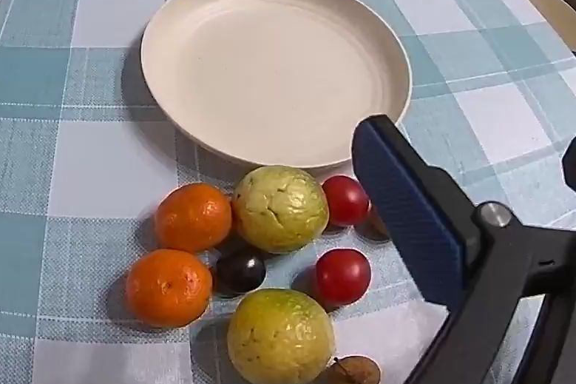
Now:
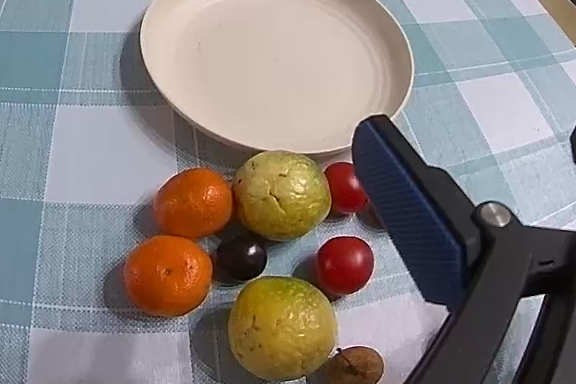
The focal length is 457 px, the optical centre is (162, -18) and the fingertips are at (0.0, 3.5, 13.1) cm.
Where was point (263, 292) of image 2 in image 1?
[261, 304]
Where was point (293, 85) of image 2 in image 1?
[292, 99]
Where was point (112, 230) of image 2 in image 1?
[114, 244]
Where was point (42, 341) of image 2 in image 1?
[42, 349]
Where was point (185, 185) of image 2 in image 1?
[185, 200]
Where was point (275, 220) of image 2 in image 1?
[273, 234]
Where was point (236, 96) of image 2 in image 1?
[235, 111]
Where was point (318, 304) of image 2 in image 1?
[315, 316]
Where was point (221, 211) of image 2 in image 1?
[220, 225]
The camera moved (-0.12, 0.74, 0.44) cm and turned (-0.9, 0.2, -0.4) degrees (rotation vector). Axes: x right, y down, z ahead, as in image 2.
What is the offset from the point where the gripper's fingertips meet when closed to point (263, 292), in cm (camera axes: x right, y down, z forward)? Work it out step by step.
Same point in image 1: (261, 304)
Lens distortion: too large to triangulate
Depth: about 17.8 cm
Right of the camera: about 4.9 cm
Down from the camera: about 14.9 cm
Offset = (right, down, depth) - fingertips = (4.9, 14.9, 17.8) - (0.0, 3.5, 13.1) = (4.9, 11.4, 4.7) cm
Would the fingertips close on that exact spot? no
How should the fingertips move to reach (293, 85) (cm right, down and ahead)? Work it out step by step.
Same point in image 1: (292, 99)
Lens distortion: small
With the camera's turn undone = (292, 99) rotated by (0.9, -0.2, 0.4) degrees = (289, 92)
Shift in y = 92 - 85 = 7 px, too small to triangulate
Depth: about 34.7 cm
Right of the camera: about 10.5 cm
Down from the camera: about 8.2 cm
Offset = (right, down, depth) - fingertips = (10.5, 8.2, 34.7) - (0.0, 3.5, 13.1) = (10.5, 4.7, 21.6) cm
Would the fingertips close on that exact spot? no
